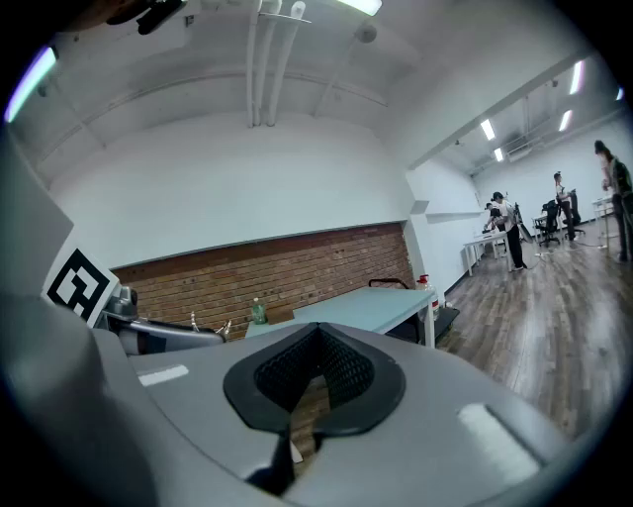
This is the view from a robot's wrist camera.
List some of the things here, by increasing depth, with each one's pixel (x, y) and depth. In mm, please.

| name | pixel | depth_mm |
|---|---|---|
| white desk | [373, 309] | 863 |
| brown cardboard box | [274, 316] | 978 |
| green plastic bottle | [258, 309] | 1006 |
| red and white bottle | [422, 283] | 1395 |

